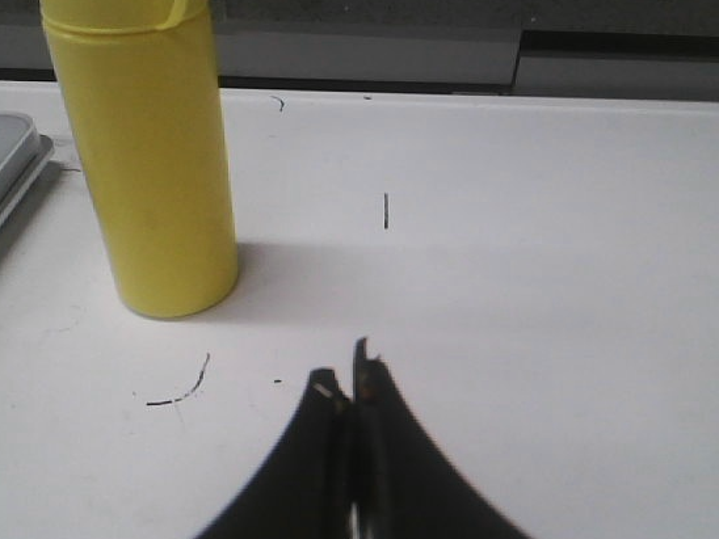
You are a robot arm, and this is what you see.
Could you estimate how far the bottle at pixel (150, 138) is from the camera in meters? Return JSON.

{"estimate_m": 0.253}

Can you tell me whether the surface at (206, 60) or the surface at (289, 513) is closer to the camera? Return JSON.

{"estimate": "surface at (289, 513)"}

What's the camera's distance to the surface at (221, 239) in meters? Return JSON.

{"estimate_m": 0.310}

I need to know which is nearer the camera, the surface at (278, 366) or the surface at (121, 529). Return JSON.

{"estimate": "surface at (121, 529)"}

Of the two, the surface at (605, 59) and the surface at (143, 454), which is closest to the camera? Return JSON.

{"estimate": "surface at (143, 454)"}

